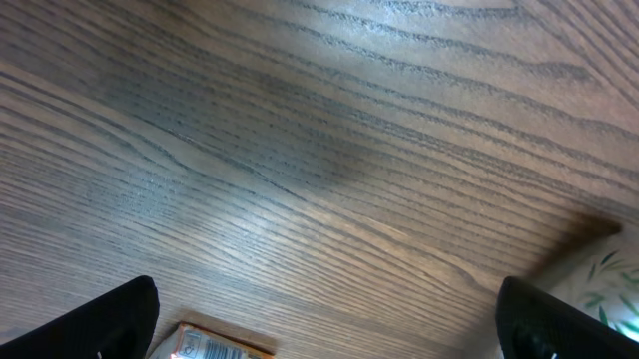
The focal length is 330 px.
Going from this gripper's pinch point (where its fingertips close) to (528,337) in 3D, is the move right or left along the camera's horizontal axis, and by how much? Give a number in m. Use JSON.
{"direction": "right", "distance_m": 0.050}

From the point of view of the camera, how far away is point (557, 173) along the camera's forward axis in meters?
0.181

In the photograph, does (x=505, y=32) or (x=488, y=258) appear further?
(x=488, y=258)

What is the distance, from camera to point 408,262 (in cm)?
20.3

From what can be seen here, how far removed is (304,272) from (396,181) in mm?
79

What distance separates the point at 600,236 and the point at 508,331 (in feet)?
0.612

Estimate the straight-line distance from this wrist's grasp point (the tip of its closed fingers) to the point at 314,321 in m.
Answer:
0.141

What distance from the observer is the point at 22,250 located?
0.167 meters

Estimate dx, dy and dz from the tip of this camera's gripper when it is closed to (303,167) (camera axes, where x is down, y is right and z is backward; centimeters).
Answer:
(-4.0, -0.8, -6.6)

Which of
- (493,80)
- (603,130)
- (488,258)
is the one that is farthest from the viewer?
(488,258)

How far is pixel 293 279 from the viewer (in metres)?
0.199

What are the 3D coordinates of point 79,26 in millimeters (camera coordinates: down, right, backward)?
(-59, -92, -122)

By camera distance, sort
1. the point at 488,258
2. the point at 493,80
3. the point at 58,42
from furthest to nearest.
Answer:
1. the point at 488,258
2. the point at 493,80
3. the point at 58,42

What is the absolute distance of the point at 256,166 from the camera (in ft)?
0.520

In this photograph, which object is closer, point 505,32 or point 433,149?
point 505,32

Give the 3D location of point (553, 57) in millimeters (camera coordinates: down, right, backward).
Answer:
(-57, 107, -148)

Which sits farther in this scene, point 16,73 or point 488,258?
point 488,258

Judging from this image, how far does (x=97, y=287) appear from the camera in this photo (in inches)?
7.29

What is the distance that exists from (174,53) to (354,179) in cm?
10.0

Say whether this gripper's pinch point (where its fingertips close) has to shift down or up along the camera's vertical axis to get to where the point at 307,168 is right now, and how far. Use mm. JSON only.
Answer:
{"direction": "up", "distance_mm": 40}

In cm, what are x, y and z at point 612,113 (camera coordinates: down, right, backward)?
(-3.5, 15.1, -16.6)

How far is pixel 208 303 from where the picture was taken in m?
0.202

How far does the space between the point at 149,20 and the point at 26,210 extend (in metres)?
0.114

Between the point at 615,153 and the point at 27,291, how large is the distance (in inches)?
13.35

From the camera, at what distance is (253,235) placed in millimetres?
179

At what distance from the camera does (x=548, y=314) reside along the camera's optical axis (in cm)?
7.1

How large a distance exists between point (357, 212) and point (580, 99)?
126 mm
